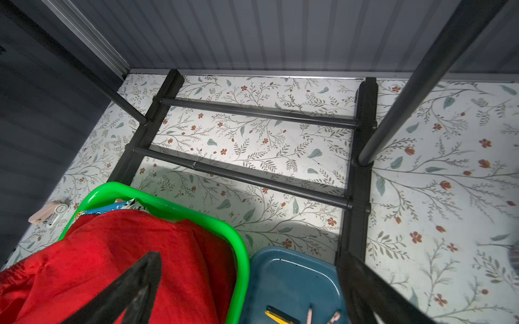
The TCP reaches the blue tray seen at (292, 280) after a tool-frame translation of 0.07 m right, 0.22 m down and 0.13 m forward.
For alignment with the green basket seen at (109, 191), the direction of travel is left.
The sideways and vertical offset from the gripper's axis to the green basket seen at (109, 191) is 0.30 m left and 0.14 m down.
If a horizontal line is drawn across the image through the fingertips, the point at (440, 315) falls below it.
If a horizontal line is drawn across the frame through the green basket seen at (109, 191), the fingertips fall below it.
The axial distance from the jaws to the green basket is 0.24 m.
